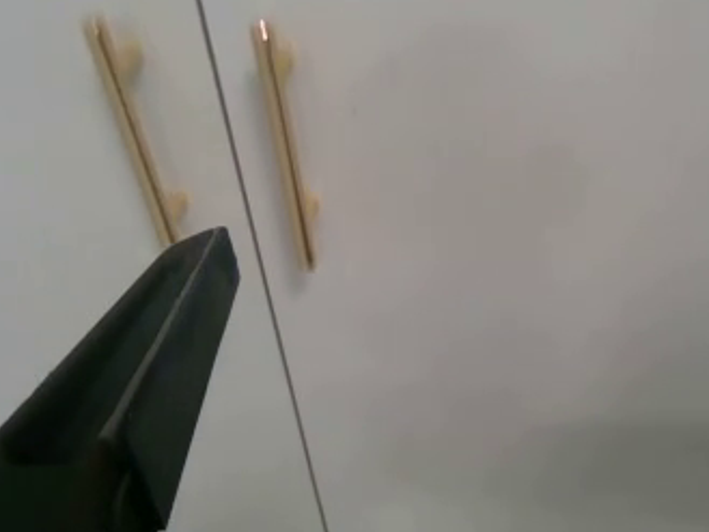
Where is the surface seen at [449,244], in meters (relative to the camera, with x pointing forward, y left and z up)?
(0.424, -0.058, 0.013)

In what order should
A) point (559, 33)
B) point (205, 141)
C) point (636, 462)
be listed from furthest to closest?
point (636, 462) → point (205, 141) → point (559, 33)

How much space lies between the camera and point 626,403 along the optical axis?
501mm

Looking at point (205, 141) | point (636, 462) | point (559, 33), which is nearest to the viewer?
point (559, 33)

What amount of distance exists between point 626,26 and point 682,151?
0.257 feet

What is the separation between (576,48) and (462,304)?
19.0cm

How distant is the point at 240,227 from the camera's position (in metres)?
0.45

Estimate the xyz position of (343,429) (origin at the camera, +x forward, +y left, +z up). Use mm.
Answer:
(590, 8, -137)

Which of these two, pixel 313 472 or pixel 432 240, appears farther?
pixel 313 472

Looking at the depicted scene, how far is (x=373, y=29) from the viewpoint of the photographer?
337mm

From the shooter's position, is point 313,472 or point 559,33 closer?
point 559,33

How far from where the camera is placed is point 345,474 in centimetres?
64.3

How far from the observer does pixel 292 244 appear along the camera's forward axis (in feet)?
1.47

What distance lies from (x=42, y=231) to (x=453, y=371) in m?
0.29

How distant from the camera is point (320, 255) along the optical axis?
1.477ft

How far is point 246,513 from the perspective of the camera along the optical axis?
73.4 cm

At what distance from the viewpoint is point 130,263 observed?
1.609ft

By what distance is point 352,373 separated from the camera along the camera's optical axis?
53.2 centimetres

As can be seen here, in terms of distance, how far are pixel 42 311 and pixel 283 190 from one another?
0.796 feet

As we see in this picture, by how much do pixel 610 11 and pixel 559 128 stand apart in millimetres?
65

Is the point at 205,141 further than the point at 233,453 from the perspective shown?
No

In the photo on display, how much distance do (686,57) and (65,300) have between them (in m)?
0.44

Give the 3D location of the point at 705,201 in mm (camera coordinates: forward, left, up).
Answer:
(367, -195, 36)
